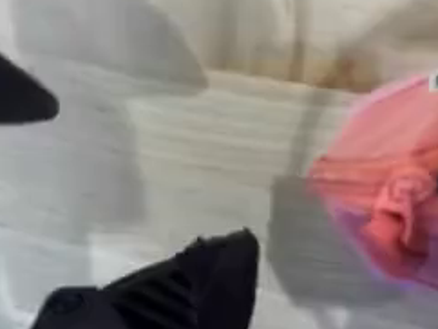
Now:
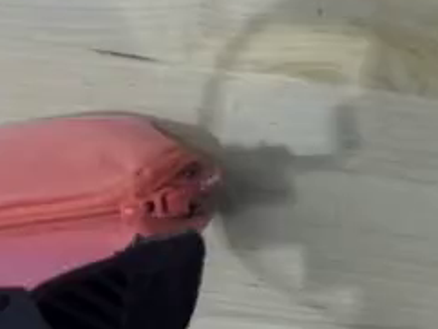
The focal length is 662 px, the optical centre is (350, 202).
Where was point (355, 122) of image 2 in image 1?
out of view
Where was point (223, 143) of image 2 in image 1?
out of view
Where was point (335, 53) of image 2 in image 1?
out of view
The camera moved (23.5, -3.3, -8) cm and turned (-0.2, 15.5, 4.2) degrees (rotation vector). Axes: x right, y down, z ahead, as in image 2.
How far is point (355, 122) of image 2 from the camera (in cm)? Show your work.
Same point in image 1: out of view, so can't triangulate
Depth ≈ 35.1 cm
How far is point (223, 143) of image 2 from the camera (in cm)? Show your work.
Same point in image 1: out of view, so can't triangulate
Depth ≈ 34.9 cm
